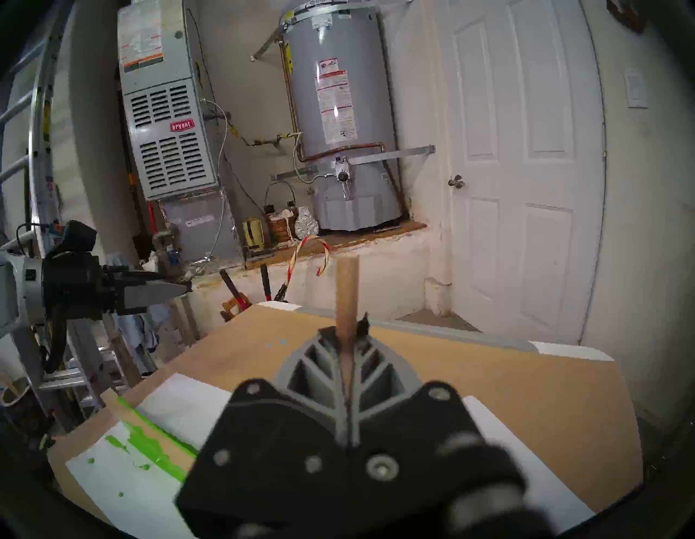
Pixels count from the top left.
| the point at (x=215, y=319) camera range | 141 cm. |
| closer to viewer the point at (x=439, y=172) vs the point at (x=433, y=307) | The point at (x=439, y=172). |
| sensor-to-point at (x=460, y=25) distance | 102 cm. |
